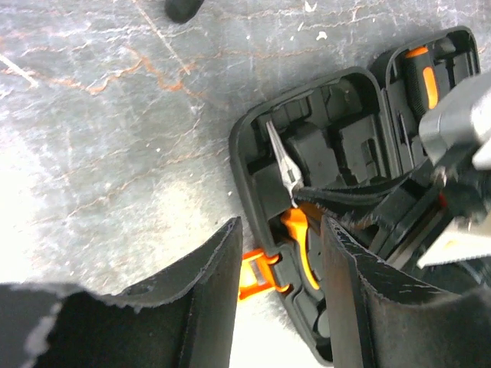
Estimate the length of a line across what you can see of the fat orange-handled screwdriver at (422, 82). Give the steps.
Actual size ≈ 2.7 cm
Opposite edges: (406, 86), (435, 80)
Size in pixels = sqrt((435 - 406)^2 + (86 - 80)^2) = 30 px
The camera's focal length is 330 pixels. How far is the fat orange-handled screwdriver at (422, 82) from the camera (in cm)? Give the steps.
Distance from the camera = focal length * actual size / size in pixels = 330 * 2.7 / 30 = 29.7 cm
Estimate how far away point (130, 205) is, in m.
0.225
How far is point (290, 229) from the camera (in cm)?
26.7
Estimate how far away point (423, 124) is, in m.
0.120
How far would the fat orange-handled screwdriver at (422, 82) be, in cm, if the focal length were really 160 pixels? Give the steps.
Distance from the camera = focal length * actual size / size in pixels = 160 * 2.7 / 30 = 14.4 cm
